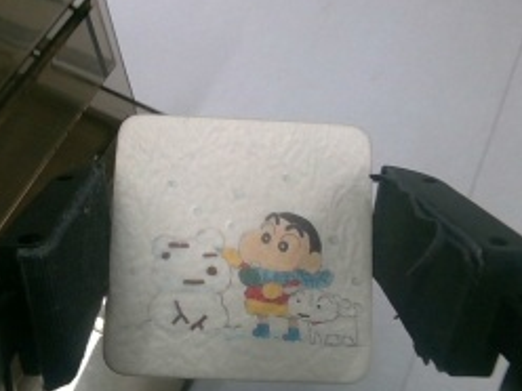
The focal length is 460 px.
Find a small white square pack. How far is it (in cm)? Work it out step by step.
Pixel: (238, 293)
Edges: (236, 377), (245, 120)
Size in the image = sqrt((245 - 236)^2 + (377 - 120)^2) = 257 px
Physical size: about 5.1 cm
Depth = focal length * physical size / size in the image = 460 * 5.1 / 257 = 9.1 cm
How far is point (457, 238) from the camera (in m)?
0.07
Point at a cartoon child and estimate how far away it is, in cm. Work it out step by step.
Pixel: (276, 257)
Edges: (244, 292), (321, 263)
Size in the image = sqrt((321 - 244)^2 + (292 - 263)^2) = 82 px
Physical size: about 1.6 cm
Depth = focal length * physical size / size in the image = 460 * 1.6 / 82 = 9.0 cm
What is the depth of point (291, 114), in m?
0.19
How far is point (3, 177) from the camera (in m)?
0.13
